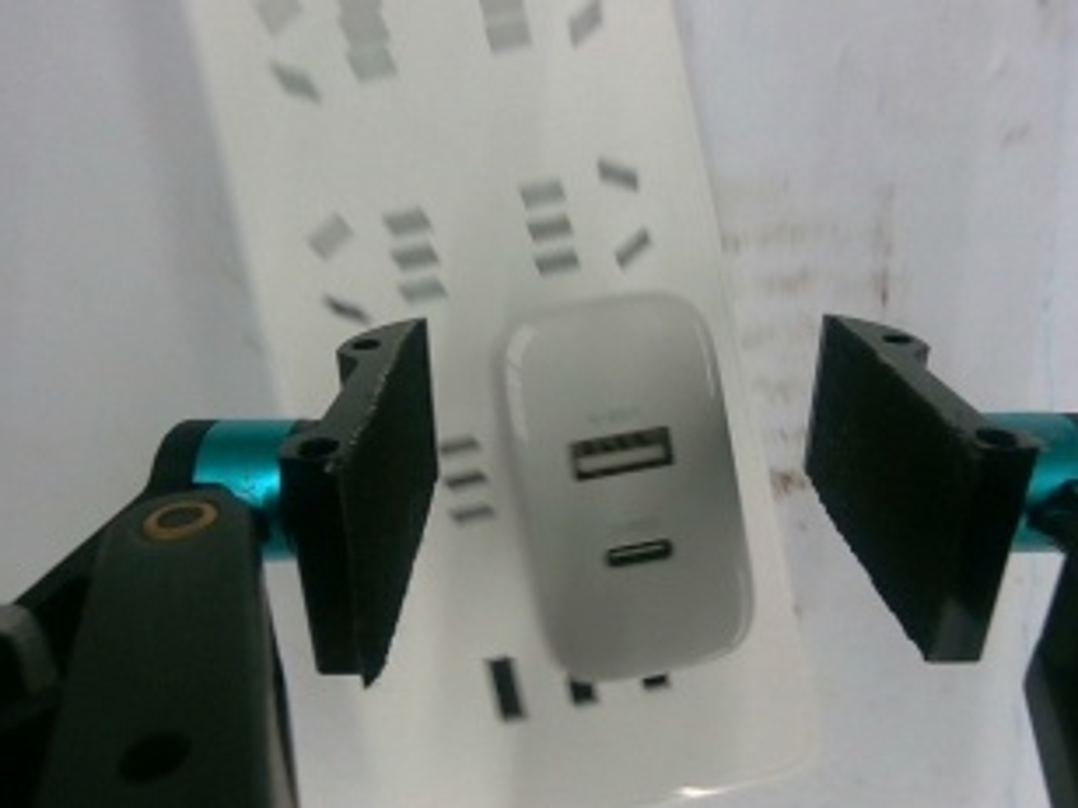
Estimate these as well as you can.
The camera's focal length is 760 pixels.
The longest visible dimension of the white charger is 70 mm.
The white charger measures 39 mm across.
